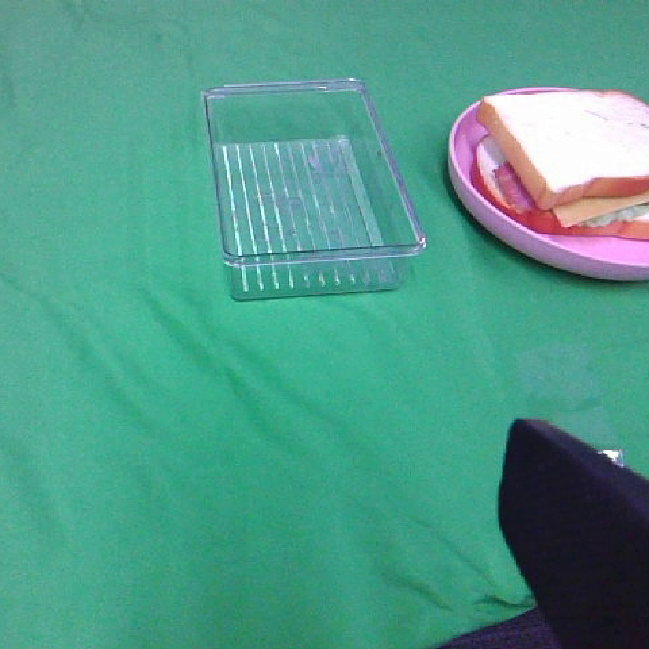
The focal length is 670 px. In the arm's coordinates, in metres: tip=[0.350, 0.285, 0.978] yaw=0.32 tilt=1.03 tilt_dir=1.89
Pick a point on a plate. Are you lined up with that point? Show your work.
Plate: pixel (606, 257)
Where the gripper would land if lowered straight down: below the image
Error right in the image ≈ 0.260 m
Error up in the image ≈ 0.251 m
Image right, in the arm's axes = (cos(yaw), sin(yaw)) = (cos(0.32), sin(0.32)) = (0.949, 0.315)
Image up, in the arm's axes = (-sin(yaw), cos(yaw)) = (-0.315, 0.949)
Move = error right × image right + error up × image up = 0.260 × (0.949, 0.315) + 0.251 × (-0.315, 0.949) = (0.168, 0.320) m
New position = tip + move = (0.350, 0.285) + (0.168, 0.320) = (0.518, 0.605) m
Distance to move = √(0.168² + 0.320²) = 0.361 m
Lined up (within 0.02 m)? 0.361 ≥ 0.02, so no
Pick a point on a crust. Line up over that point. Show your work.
Crust: pixel (534, 181)
Where the gripper would land if lowered straight down: below the image
Error right in the image ≈ 0.221 m
Error up in the image ≈ 0.308 m
Image right, in the arm's axes = (cos(yaw), sin(yaw)) = (cos(0.32), sin(0.32)) = (0.949, 0.315)
Image up, in the arm's axes = (-sin(yaw), cos(yaw)) = (-0.315, 0.949)
Move = error right × image right + error up × image up = 0.221 × (0.949, 0.315) + 0.308 × (-0.315, 0.949) = (0.113, 0.362) m
New position = tip + move = (0.350, 0.285) + (0.113, 0.362) = (0.463, 0.647) m
Distance to move = √(0.113² + 0.362²) = 0.379 m
Lined up before moving (within 0.02 m)? 0.379 ≥ 0.02, so no
